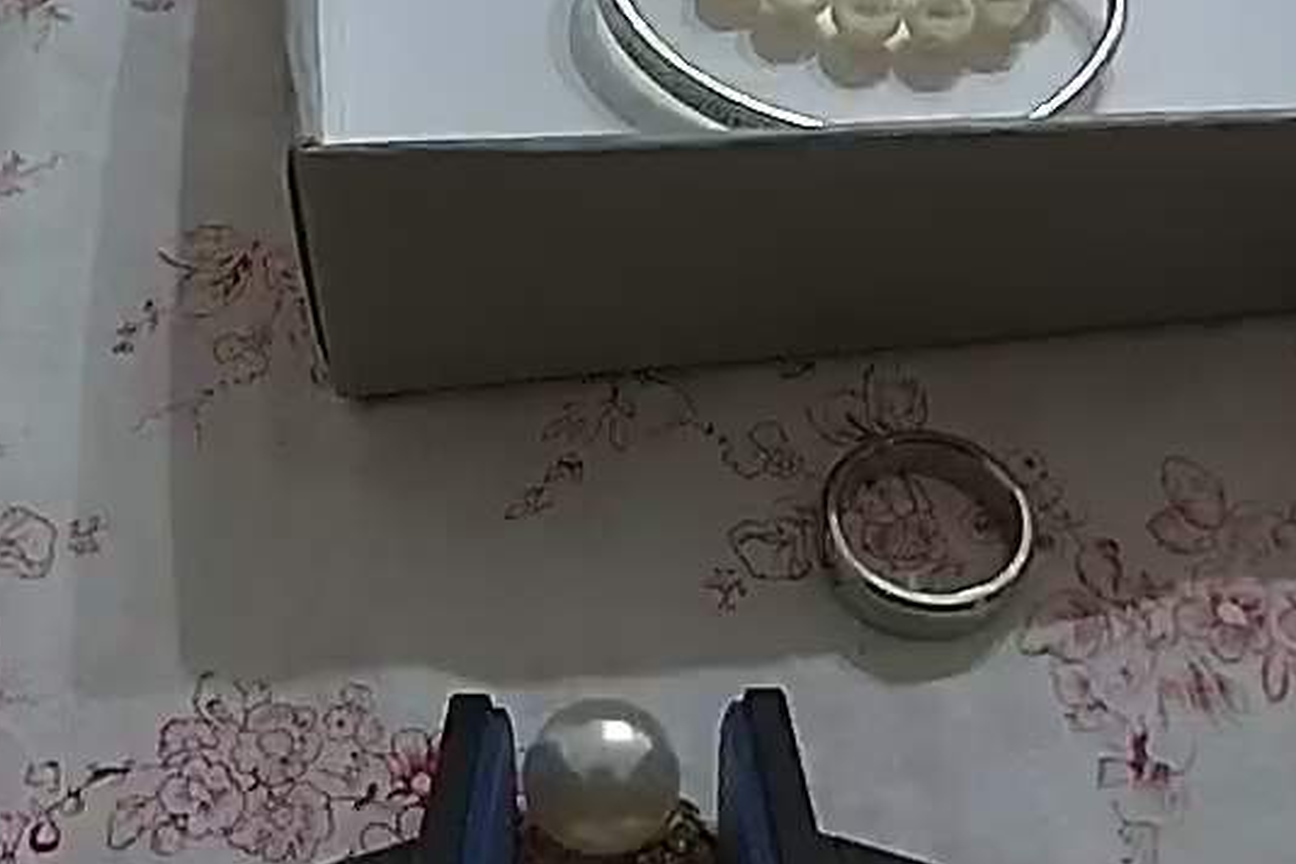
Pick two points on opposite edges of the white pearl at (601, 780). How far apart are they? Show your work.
True size ≈ 1.3 cm
Edges: (601, 700), (601, 855)
Size in pixels = 855 - 700 = 155 px
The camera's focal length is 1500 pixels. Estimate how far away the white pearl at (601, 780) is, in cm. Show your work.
Distance from the camera = focal length · true size / size in pixels = 1500 · 1.3 / 155 = 12.6 cm
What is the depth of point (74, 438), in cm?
15.1
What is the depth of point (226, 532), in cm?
14.5
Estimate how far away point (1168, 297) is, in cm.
16.0
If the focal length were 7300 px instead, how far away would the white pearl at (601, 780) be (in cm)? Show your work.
Distance from the camera = focal length · true size / size in pixels = 7300 · 1.3 / 155 = 61.2 cm
